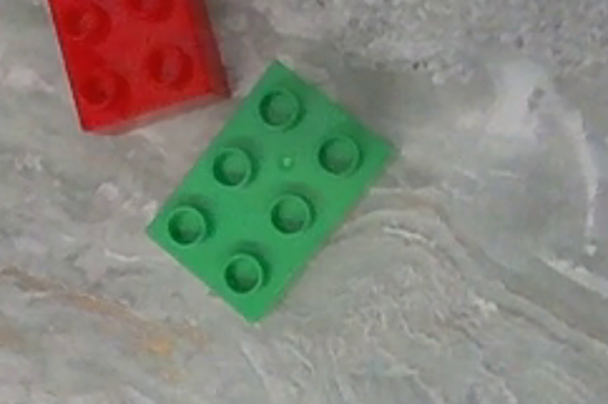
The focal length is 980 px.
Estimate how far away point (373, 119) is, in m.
0.22
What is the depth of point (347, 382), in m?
0.22
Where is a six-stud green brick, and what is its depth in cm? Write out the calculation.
Position in the image: (290, 164)
Opposite edges: (199, 277), (335, 107)
Size in the image = sqrt((335 - 199)^2 + (277 - 107)^2) = 218 px
Actual size ≈ 4.7 cm
Distance = focal length * actual size / size in the image = 980 * 4.7 / 218 = 21.1 cm
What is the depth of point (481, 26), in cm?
21.7
